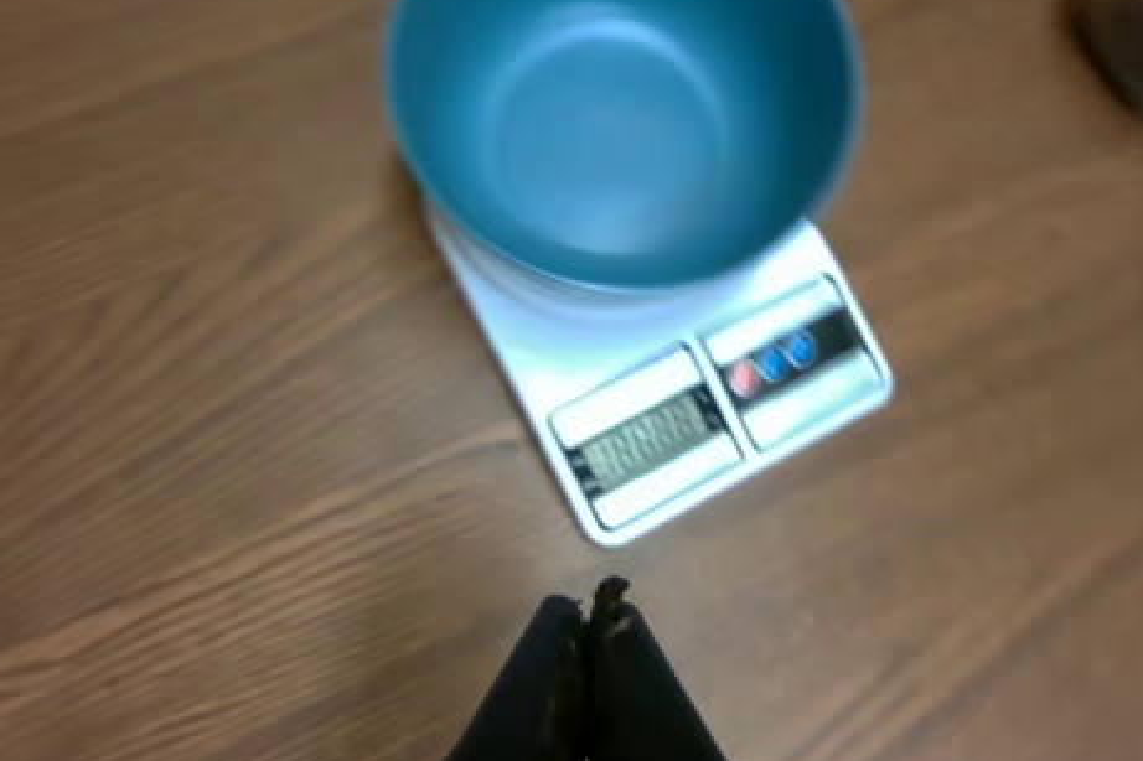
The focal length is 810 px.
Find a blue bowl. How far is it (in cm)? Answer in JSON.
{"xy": [626, 80], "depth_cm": 34.0}
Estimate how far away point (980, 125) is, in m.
0.41
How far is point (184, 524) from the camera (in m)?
0.33
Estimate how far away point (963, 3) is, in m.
0.42
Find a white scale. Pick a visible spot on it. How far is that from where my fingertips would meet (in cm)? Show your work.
Where the fingertips would meet: pixel (590, 636), depth ≈ 9.5 cm
White scale: pixel (680, 385), depth ≈ 33.9 cm
Forward = object depth - fingertip depth = 33.9 - 9.5 = 24.4 cm
Right of the fingertips ≈ 3.5 cm
Down from the fingertips ≈ -2.0 cm
Straight-line distance = sqrt(forward^2 + right^2 + down^2) = sqrt(24.4^2 + 3.5^2 + (-2.0)^2) = 24.7 cm
